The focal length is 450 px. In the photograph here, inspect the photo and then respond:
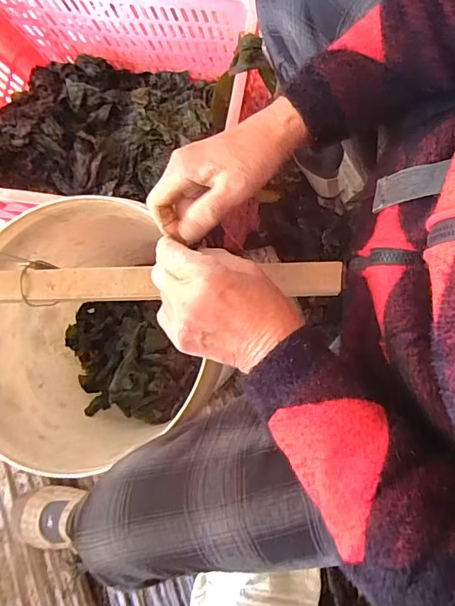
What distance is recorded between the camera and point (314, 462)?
0.30 m

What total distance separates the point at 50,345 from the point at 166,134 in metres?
0.40

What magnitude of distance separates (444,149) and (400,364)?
17.2 cm

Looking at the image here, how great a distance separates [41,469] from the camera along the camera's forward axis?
526mm

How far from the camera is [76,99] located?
81.9cm

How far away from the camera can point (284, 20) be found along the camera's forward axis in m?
0.41

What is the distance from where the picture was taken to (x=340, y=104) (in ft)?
1.06

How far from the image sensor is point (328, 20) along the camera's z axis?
0.39m

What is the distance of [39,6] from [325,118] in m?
0.65

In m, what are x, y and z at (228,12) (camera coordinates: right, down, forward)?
(0.008, -0.453, 0.626)

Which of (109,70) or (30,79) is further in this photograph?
(30,79)

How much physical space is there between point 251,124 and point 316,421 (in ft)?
0.73

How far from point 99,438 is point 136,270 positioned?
0.28 m

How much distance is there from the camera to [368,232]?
39.2 centimetres

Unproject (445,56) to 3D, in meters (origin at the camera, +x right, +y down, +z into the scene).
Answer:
(0.172, -0.194, 0.298)

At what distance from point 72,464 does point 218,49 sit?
65.8cm

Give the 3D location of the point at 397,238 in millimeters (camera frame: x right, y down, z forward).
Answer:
(133, -53, 319)

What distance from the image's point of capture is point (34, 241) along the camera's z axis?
608mm

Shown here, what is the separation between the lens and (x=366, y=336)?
1.240 feet
